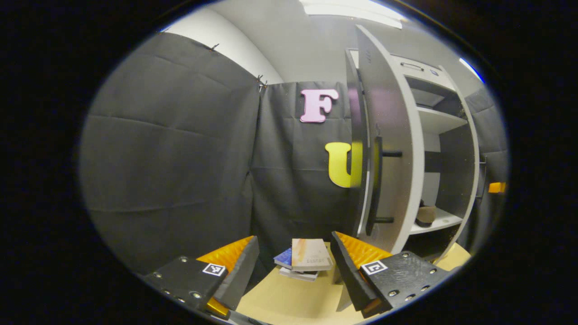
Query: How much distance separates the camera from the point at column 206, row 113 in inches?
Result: Along the camera's viewing axis, the point at column 206, row 113 is 25.2 inches out.
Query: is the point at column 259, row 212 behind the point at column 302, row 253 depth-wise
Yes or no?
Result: Yes.
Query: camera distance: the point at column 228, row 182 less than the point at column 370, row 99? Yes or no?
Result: No.
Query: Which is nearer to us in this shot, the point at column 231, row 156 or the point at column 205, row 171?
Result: Of the point at column 231, row 156 and the point at column 205, row 171, nearest the camera position is the point at column 205, row 171.
